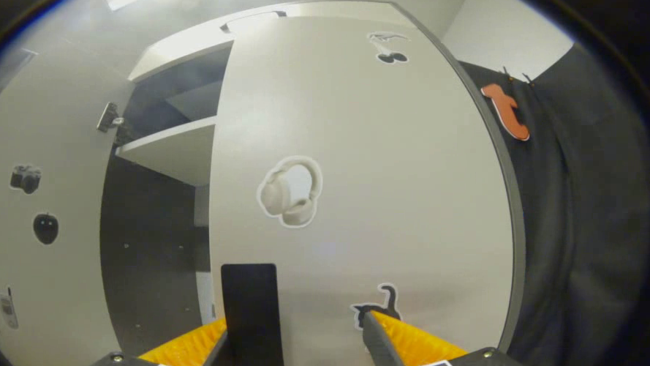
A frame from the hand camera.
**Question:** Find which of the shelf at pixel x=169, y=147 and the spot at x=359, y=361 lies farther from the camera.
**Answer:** shelf at pixel x=169, y=147

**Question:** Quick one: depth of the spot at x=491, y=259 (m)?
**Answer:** 0.144

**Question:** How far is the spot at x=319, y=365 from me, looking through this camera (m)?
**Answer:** 0.118

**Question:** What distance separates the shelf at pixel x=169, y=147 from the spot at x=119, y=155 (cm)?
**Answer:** 9.5

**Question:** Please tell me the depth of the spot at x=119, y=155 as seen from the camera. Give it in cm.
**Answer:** 26.4

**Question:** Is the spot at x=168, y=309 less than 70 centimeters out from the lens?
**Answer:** Yes.

